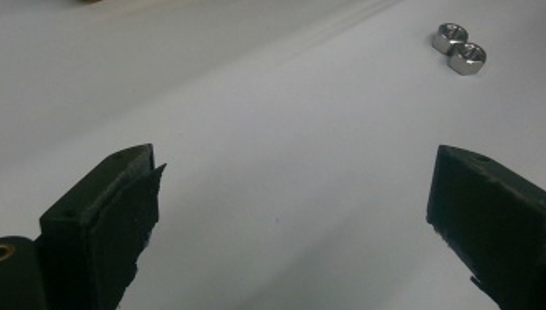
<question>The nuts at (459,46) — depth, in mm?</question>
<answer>257 millimeters</answer>
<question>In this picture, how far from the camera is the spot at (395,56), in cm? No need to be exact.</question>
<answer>27 centimeters</answer>
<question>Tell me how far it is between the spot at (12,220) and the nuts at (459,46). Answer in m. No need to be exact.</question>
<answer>0.30 meters</answer>
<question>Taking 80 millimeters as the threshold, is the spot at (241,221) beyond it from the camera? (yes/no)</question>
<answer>yes</answer>
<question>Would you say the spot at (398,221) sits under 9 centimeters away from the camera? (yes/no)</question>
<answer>no</answer>
